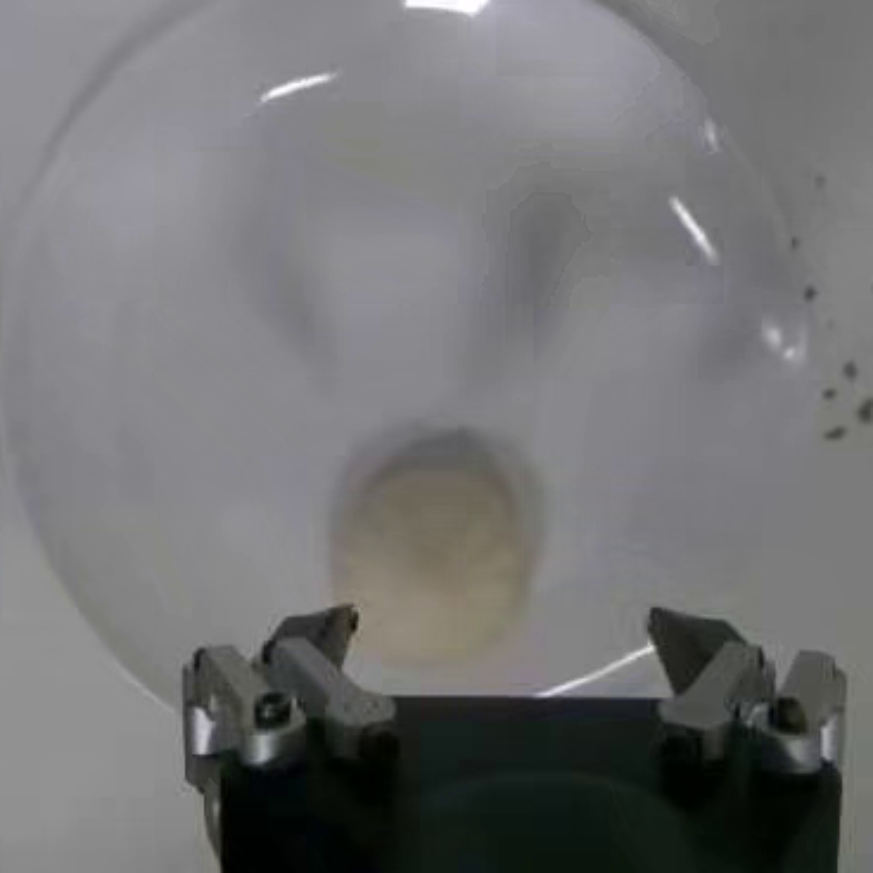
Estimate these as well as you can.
Operator: Can you tell whether the baozi at (440, 534) is broader than 19 centimetres?
Robot: No.
Operator: How far is the plate at (176, 359) from where the picture was taken? (in cm)
Robot: 30.6 centimetres.
Operator: distance from camera to the baozi at (440, 534)? (in cm)
Robot: 32.8 centimetres.
